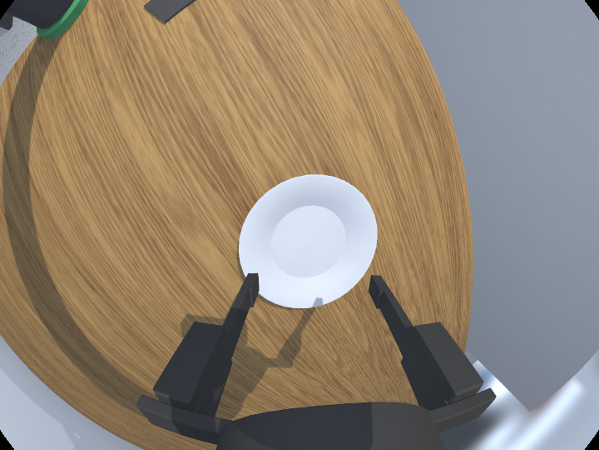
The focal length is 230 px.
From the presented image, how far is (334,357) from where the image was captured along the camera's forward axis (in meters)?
0.32

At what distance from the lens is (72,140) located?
0.475 ft

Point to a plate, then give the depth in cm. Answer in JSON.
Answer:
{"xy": [309, 241], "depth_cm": 23.9}

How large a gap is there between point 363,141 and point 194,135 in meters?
0.17

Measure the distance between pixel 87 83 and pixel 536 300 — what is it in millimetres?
1046

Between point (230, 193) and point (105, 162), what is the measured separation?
5.69 inches

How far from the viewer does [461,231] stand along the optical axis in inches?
11.98

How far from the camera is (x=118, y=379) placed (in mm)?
244

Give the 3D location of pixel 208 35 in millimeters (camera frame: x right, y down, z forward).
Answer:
(-90, -186, 154)

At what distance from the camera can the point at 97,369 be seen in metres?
0.23

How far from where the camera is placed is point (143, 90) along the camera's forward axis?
156 mm

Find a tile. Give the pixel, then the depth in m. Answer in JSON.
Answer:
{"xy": [167, 9], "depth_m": 0.127}

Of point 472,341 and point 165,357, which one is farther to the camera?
point 472,341

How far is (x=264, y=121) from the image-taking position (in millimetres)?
196

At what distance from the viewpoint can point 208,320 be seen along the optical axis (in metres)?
0.24

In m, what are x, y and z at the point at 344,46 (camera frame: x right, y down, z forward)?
(0.048, -0.192, 0.186)

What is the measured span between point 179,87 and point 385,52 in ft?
0.75

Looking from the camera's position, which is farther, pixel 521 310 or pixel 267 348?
pixel 521 310
